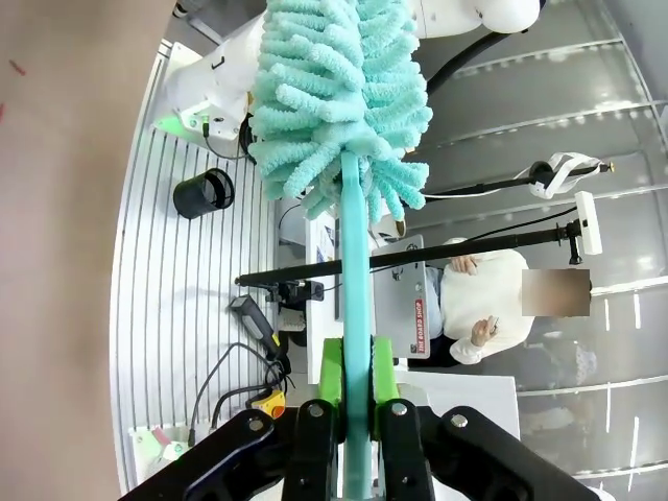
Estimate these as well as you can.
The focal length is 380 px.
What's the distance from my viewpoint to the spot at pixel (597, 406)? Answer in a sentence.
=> Along the camera's viewing axis, the spot at pixel (597, 406) is 1.91 m out.
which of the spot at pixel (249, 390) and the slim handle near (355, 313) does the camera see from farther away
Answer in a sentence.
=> Of the spot at pixel (249, 390) and the slim handle near (355, 313), the camera is farther from the spot at pixel (249, 390).
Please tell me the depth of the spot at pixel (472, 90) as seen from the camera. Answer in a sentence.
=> The spot at pixel (472, 90) is at a depth of 2.61 m.
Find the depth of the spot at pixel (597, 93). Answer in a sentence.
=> The spot at pixel (597, 93) lies at roughly 2.10 m from the camera.
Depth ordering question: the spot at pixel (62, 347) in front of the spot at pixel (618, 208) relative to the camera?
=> Yep
